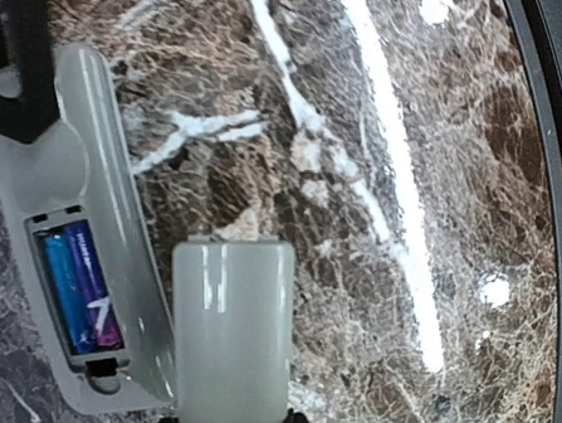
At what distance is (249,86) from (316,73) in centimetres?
2.4

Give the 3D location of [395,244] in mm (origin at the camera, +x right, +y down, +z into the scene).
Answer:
(42, 12, 155)

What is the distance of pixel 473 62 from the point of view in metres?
0.150

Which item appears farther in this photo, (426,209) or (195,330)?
(426,209)

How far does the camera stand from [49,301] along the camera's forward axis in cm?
12.8

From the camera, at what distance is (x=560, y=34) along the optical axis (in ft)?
0.493

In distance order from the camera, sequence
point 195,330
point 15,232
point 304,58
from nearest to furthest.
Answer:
point 195,330 → point 15,232 → point 304,58

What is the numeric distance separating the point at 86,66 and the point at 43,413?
0.146m

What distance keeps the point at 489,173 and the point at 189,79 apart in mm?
118

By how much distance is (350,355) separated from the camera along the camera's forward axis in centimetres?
15.9

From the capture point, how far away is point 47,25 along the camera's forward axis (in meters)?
0.093

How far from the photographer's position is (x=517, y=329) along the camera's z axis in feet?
0.535

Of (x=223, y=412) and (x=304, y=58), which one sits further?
(x=304, y=58)

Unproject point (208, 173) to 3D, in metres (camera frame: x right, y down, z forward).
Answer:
(-0.025, -0.013, 0.148)

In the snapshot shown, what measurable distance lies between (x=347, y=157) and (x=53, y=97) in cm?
9.9

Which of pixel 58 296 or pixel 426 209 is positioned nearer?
pixel 58 296

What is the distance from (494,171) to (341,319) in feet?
0.268

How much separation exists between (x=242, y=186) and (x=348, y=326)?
6.5 cm

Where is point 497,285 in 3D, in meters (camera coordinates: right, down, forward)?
(0.089, 0.030, 0.160)

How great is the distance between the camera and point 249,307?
83 millimetres

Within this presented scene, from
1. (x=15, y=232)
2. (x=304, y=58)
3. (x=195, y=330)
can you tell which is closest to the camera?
(x=195, y=330)

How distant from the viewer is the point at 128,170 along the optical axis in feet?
0.448

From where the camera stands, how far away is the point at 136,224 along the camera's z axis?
0.137 meters
